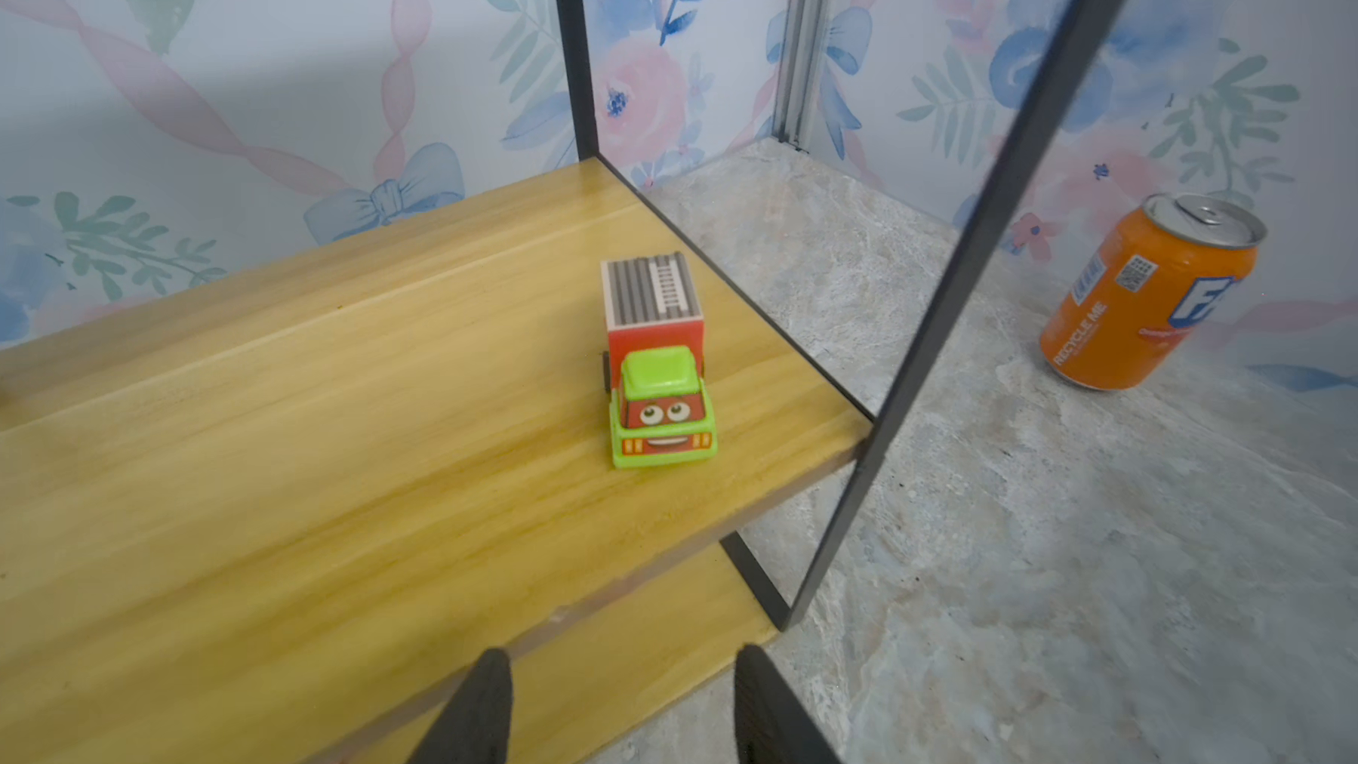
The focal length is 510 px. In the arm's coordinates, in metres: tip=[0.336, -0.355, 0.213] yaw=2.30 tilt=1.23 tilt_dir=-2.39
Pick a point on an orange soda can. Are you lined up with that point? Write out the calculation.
Orange soda can: at (1179, 251)
Where the gripper would land, going straight down: (626, 708)
Offset right in the picture ≈ 0.320 m
Offset up in the picture ≈ 0.218 m
Picture right, in the arm's axes = (cos(yaw), sin(yaw)) = (cos(2.30), sin(2.30)) = (-0.666, 0.746)
Picture up, in the arm's axes = (-sin(yaw), cos(yaw)) = (-0.746, -0.666)
Move = offset right × picture right + offset up × picture up = 0.320 × (-0.666, 0.746) + 0.218 × (-0.746, -0.666) = (-0.376, 0.094) m
New position = tip + move = (0.336, -0.355) + (-0.376, 0.094) = (-0.040, -0.261) m
Distance to move = √((-0.376)² + 0.094²) = 0.388 m
Lined up (within 0.02 m)? 0.388 ≥ 0.02, so no
